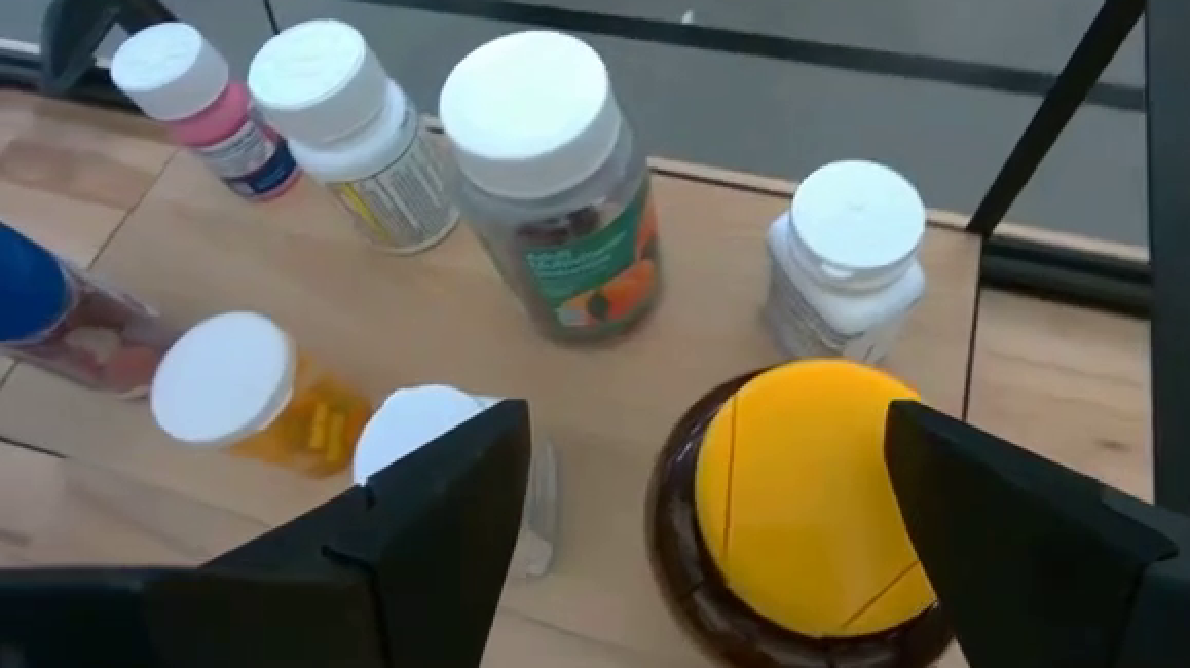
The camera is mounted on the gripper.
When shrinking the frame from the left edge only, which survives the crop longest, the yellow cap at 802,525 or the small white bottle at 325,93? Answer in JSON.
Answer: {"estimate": "the yellow cap"}
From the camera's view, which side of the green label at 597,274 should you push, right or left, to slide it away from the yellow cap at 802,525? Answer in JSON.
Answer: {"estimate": "right"}
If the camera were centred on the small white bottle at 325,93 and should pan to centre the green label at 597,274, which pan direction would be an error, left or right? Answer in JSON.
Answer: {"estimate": "left"}
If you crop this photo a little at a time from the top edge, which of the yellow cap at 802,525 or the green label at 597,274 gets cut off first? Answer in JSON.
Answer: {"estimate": "the green label"}
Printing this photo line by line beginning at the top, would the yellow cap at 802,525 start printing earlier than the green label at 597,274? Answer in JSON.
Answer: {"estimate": "no"}
